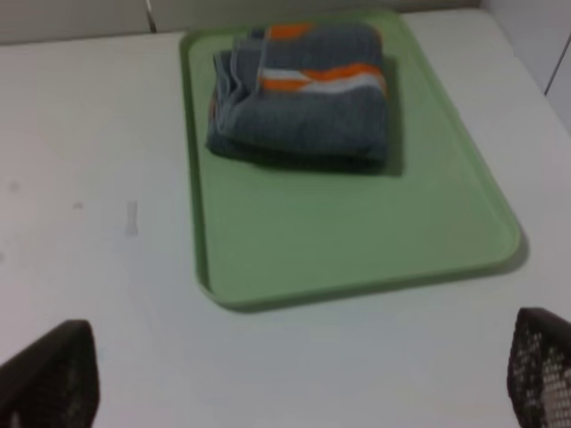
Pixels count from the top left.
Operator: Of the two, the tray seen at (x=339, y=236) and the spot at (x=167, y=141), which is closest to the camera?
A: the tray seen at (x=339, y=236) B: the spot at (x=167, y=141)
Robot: A
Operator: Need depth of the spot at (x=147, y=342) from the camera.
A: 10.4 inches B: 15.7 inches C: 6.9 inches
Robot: B
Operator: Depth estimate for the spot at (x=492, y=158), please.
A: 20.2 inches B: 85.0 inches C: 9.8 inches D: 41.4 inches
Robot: A
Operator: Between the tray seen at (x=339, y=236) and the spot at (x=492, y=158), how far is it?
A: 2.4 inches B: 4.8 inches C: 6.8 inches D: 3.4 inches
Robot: C
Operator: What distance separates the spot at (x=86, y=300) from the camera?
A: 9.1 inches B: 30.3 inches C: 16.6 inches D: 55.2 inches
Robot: C
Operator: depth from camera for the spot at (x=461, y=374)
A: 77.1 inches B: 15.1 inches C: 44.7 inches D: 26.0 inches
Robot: B
